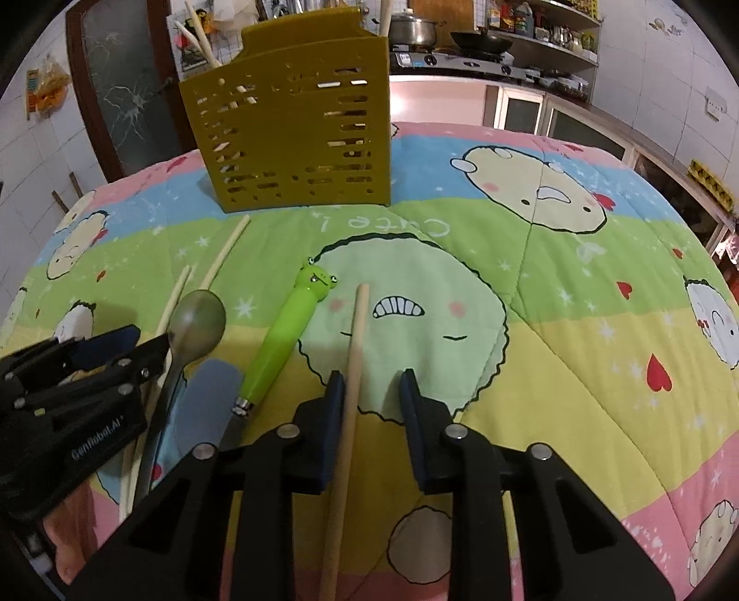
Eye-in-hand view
viewer distance to the spot at (248,336) (cm):
13.9
the spot at (443,86) ↔ the spot at (248,336) distance (cm):
124.8
the spot at (381,463) camera depth (cm):
10.2
